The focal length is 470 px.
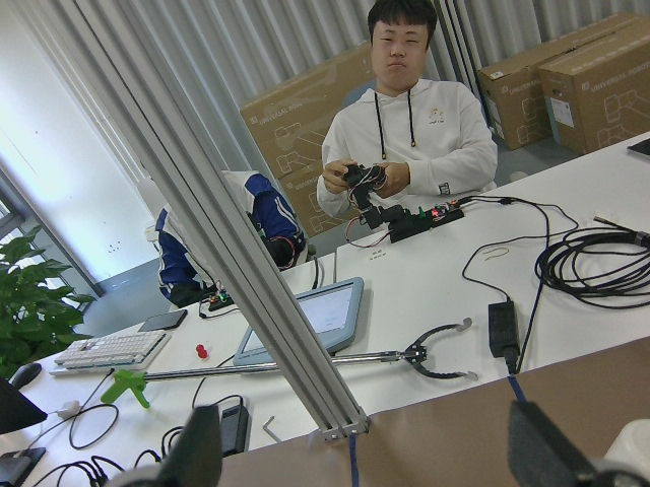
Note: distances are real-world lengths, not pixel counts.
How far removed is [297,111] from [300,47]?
57.3cm

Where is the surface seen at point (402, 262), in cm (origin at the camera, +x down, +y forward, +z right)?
(4.5, 114.4, 18.3)

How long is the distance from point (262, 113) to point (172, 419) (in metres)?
2.212

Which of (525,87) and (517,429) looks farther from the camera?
(525,87)

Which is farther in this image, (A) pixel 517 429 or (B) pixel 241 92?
(B) pixel 241 92

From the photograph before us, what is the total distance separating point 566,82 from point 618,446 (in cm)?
255.8

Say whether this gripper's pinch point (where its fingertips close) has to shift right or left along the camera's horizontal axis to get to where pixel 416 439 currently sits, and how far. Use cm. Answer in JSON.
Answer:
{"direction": "right", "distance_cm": 10.8}

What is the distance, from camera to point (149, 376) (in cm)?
103.6

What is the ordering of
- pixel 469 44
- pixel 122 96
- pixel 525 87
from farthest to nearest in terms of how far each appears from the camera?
pixel 469 44
pixel 525 87
pixel 122 96

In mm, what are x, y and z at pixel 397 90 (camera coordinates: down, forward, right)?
(-480, 1481, 221)

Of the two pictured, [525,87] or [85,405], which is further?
[525,87]

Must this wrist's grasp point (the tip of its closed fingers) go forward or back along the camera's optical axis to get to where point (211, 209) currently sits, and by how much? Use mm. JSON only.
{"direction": "forward", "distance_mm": 348}

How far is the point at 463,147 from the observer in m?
1.451

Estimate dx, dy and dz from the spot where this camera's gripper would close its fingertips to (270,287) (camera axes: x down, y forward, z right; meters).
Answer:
(-0.006, 0.396, -0.078)

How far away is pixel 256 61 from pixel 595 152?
2.541 m

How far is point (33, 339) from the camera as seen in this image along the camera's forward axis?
2.624 metres

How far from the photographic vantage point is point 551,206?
107.3 cm

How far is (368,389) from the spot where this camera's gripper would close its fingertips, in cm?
72.1

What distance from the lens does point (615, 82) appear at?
2.418 m

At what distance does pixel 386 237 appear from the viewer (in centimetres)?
127.3

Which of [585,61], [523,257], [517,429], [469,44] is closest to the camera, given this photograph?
[517,429]

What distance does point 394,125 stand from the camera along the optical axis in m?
1.499

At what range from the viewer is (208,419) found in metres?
0.135

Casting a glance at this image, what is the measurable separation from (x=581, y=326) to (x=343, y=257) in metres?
0.645

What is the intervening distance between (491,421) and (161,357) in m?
0.902

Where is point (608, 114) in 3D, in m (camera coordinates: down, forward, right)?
(-0.686, 2.488, 1.489)

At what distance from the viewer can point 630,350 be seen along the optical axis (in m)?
0.607
